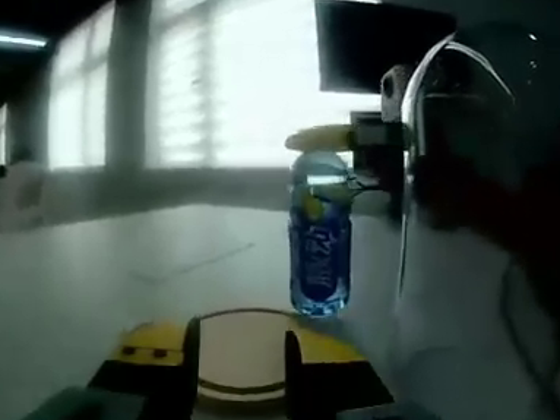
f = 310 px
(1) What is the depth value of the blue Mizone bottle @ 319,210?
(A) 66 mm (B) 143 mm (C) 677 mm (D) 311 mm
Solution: D
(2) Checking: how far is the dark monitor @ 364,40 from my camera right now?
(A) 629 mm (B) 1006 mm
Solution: B
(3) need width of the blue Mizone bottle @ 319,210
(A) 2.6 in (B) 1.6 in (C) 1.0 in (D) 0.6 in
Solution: A
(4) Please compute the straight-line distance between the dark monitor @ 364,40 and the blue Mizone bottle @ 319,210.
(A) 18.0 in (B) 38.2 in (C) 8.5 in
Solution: B
